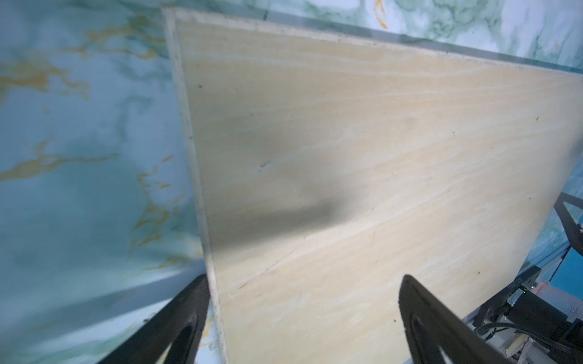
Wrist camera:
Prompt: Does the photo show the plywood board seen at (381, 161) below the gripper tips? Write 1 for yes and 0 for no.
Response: 0

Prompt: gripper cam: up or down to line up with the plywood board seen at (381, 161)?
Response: up

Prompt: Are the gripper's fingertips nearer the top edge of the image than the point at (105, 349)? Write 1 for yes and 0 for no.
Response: 1

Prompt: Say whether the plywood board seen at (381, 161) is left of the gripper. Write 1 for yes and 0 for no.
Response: 0

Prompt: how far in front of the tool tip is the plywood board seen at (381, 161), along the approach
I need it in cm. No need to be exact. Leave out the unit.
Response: 4

